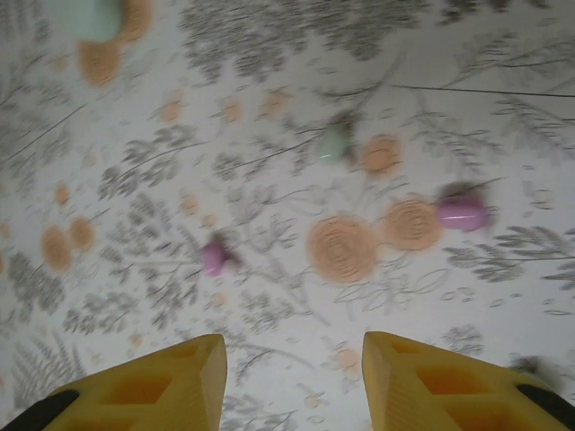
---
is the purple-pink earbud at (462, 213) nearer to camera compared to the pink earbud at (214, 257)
yes
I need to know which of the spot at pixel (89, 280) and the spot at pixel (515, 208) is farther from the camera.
the spot at pixel (89, 280)
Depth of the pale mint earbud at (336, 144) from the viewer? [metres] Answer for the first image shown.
0.175 metres
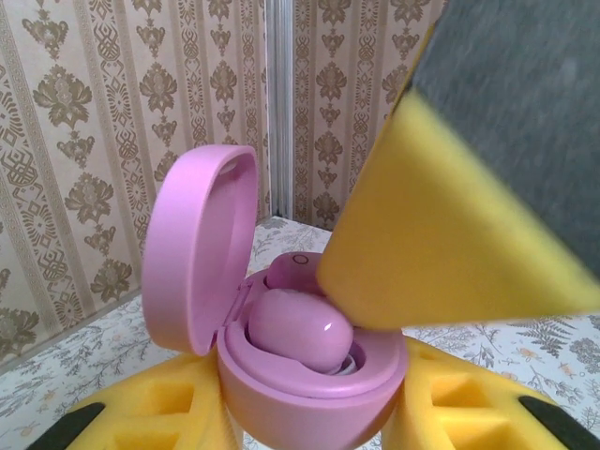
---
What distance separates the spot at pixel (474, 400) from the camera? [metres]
0.071 metres
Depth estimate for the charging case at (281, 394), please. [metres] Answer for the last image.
0.060 metres
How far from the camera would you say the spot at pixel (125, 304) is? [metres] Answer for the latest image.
0.548 metres
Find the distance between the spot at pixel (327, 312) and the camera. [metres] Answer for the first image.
0.206 metres
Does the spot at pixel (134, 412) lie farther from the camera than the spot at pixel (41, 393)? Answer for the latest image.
no
